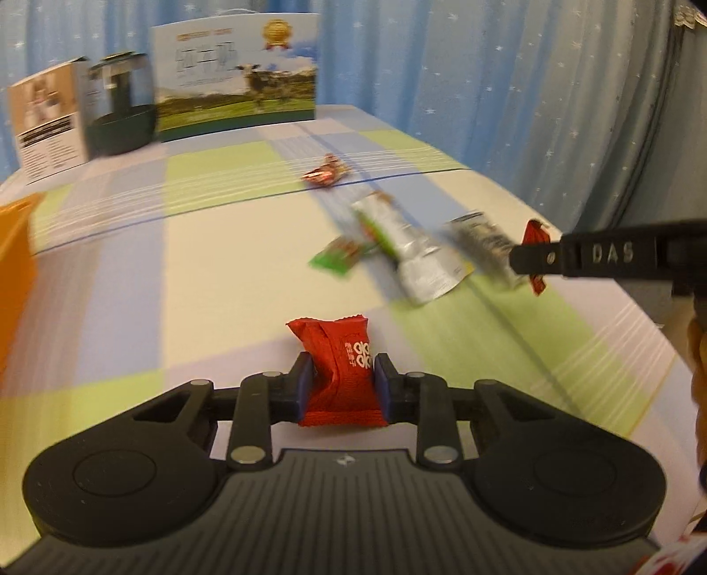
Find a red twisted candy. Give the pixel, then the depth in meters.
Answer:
[325, 174], 0.332 meters

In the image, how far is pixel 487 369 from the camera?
0.18 meters

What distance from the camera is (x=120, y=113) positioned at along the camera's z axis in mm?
397

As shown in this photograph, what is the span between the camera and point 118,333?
178 millimetres

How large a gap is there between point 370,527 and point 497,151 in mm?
1066

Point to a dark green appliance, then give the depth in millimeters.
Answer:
(121,120), 382 millimeters

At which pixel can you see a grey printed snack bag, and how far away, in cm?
(480, 243), 24.9 cm

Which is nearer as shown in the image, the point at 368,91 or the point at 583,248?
the point at 583,248

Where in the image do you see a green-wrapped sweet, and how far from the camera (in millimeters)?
[337, 257], 242 millimeters

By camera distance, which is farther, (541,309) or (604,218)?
(604,218)

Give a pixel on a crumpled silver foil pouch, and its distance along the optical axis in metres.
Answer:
(410, 253), 0.229 metres

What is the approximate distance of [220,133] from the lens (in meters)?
0.47

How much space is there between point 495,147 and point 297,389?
1017mm

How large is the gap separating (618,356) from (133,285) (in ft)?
1.24

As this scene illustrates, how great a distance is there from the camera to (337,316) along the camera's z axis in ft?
0.68

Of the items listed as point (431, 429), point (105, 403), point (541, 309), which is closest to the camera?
point (431, 429)

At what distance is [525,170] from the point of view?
910mm

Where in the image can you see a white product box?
(46, 124)

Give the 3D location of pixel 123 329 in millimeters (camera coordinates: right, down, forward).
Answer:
(-147, 33, 181)

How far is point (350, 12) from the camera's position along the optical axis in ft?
1.84

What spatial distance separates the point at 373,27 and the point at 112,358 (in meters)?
0.78

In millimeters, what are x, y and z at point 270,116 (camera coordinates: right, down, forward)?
(-129, -280, 506)

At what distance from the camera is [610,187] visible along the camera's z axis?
34.30 inches
